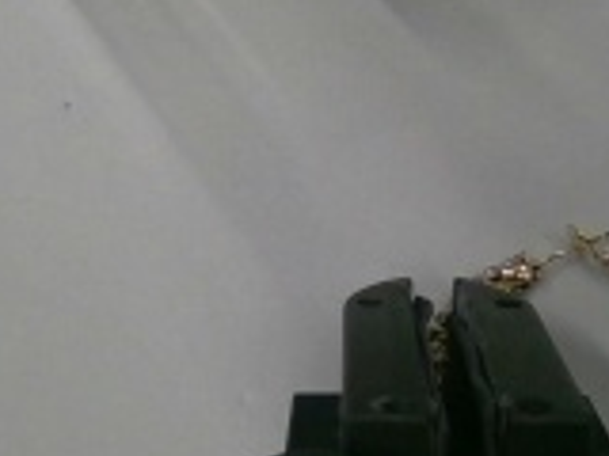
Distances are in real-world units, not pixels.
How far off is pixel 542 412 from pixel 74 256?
7.9cm

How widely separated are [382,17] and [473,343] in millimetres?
64

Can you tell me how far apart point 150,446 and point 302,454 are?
1.96 inches

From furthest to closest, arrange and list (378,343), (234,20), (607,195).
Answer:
(234,20), (607,195), (378,343)

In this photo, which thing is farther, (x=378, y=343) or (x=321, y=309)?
(x=321, y=309)

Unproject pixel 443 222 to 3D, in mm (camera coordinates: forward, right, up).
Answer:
(116, 20, 1)

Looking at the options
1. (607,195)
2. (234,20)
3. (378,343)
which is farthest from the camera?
(234,20)

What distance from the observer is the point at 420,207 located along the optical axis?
117 mm

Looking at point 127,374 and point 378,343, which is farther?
point 127,374

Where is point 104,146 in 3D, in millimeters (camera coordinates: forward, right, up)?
(130, -31, 12)

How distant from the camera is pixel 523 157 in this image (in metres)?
0.117

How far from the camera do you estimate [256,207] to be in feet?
0.400

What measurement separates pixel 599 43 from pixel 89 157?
0.078 meters

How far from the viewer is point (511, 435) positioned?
67mm

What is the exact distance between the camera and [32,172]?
0.131 metres

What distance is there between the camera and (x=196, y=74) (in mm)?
131

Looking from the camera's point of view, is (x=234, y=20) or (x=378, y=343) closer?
(x=378, y=343)

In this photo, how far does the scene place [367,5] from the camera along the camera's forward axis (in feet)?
0.426

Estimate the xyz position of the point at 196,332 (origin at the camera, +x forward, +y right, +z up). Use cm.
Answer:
(11.7, -1.5, -1.5)

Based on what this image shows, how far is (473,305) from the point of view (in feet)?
0.287

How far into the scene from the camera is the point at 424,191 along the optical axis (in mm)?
118

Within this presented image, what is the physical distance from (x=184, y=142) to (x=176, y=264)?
19 millimetres
